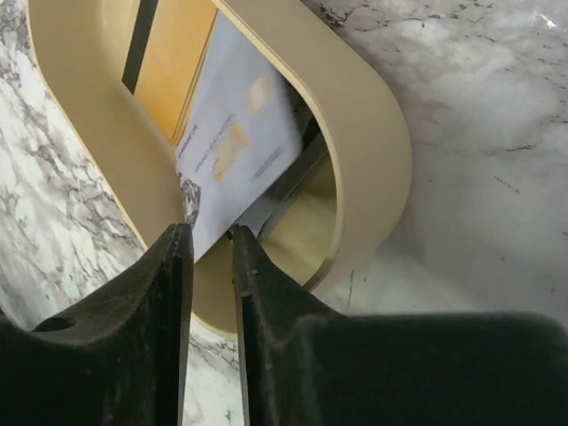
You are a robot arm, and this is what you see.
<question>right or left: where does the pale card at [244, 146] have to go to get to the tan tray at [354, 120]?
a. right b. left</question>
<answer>a</answer>
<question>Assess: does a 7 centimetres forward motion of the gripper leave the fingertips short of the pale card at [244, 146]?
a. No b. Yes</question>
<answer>a</answer>
